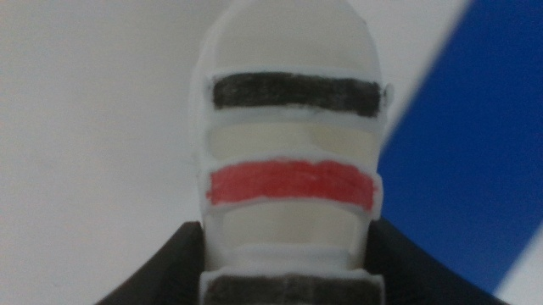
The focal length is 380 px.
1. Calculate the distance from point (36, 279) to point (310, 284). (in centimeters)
About 20 centimeters.
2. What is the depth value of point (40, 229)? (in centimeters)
Roughly 21 centimeters.
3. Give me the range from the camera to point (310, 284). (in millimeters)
73 millimeters or so.
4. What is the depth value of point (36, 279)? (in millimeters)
Maybe 212 millimeters.
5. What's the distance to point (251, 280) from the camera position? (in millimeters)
Somewhere near 73 millimeters.
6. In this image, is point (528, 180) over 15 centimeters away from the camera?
Yep.
